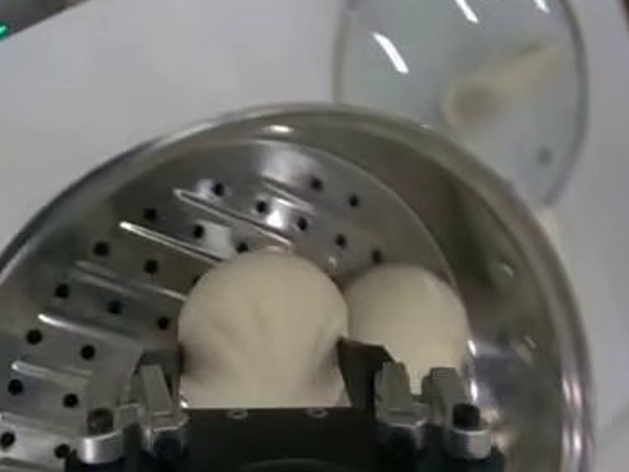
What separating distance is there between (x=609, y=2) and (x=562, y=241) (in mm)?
255

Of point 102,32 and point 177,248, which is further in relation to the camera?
point 102,32

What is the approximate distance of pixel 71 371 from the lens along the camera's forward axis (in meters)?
0.24

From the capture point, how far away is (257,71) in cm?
43.7

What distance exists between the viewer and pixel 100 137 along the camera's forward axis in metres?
0.38

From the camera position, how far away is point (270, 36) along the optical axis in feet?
1.45

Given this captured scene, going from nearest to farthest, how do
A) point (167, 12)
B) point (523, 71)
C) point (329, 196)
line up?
point (329, 196) < point (167, 12) < point (523, 71)

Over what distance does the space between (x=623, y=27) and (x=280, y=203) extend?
522mm

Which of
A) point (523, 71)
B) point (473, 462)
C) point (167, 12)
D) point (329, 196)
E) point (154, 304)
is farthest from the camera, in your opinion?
point (523, 71)

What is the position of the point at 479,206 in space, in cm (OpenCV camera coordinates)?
(8.1, -1.5, 29.0)

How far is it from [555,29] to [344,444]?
1.798ft

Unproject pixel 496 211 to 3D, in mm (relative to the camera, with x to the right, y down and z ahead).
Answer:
(85, -12, 278)

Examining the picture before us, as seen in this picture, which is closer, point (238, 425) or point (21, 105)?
point (238, 425)

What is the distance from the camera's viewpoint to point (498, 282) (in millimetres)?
315

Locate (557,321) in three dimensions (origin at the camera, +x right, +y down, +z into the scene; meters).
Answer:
(0.116, 0.041, 0.286)

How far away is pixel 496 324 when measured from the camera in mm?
326

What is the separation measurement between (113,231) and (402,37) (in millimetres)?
347

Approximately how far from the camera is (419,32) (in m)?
0.51

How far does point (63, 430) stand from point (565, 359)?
0.24 meters

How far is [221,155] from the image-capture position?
26.8 centimetres

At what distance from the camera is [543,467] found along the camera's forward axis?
30.5 centimetres

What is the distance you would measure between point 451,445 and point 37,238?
0.17m

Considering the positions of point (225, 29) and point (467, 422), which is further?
point (225, 29)
